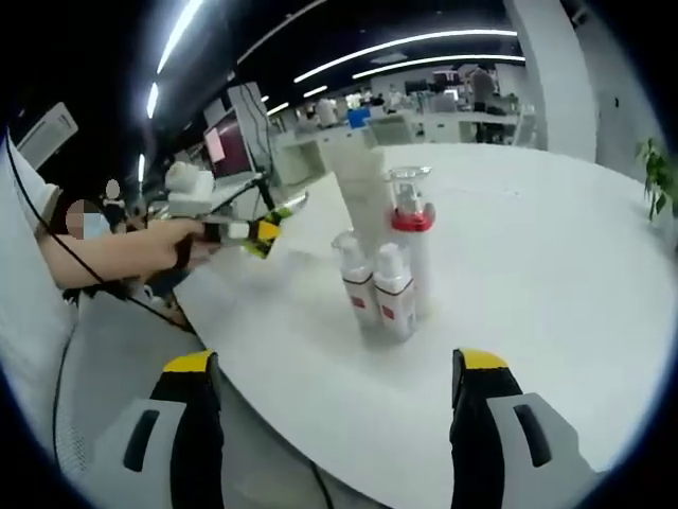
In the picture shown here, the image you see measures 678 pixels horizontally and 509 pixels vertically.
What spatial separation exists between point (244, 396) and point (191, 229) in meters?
0.226

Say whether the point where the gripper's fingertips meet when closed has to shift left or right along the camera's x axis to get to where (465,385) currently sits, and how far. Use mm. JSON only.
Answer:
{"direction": "right", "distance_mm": 42}

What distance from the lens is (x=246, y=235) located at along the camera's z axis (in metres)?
0.278

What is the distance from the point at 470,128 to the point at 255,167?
2311 mm

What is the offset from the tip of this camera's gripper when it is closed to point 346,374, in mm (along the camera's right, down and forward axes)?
(1, 73, 91)

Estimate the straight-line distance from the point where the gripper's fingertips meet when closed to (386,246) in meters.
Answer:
0.088

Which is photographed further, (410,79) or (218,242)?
(410,79)

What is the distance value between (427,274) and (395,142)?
1973mm

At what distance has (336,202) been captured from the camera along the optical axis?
24.41 inches

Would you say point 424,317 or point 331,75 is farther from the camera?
point 331,75

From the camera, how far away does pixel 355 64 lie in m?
3.711

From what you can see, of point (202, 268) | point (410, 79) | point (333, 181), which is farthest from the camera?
point (410, 79)

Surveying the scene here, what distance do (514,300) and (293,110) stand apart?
211.81 inches

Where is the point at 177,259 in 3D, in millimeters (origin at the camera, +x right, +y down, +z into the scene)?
(-227, 5, 266)

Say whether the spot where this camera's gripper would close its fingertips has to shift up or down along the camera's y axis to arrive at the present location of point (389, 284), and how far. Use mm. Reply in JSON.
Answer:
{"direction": "up", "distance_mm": 31}

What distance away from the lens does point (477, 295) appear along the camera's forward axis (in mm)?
241

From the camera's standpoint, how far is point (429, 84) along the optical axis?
338.9 cm

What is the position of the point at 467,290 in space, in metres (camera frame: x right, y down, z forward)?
(0.172, 0.045, 0.254)

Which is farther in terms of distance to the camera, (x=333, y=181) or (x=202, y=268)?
(x=333, y=181)

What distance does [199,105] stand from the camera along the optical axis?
0.511 m

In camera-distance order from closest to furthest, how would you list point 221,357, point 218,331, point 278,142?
point 221,357
point 218,331
point 278,142

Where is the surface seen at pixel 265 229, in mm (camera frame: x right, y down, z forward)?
(-96, -36, 298)

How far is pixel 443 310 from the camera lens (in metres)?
0.245

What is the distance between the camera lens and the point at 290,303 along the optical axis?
1.112 ft

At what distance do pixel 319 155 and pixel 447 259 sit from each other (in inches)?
125.60

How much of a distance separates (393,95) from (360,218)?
527.0 centimetres

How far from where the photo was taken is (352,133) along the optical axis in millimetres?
2416
